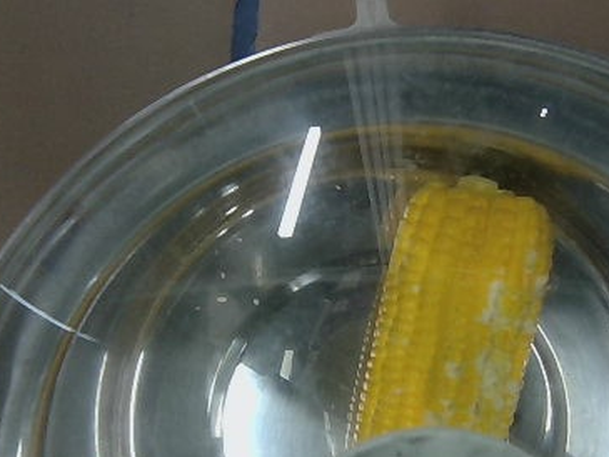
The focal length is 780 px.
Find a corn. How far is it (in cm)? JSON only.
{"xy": [459, 309], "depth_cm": 23.2}
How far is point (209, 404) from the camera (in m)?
0.28
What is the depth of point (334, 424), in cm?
28.9
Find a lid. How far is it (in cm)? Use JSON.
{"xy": [154, 361], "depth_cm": 25.5}
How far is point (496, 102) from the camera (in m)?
0.20
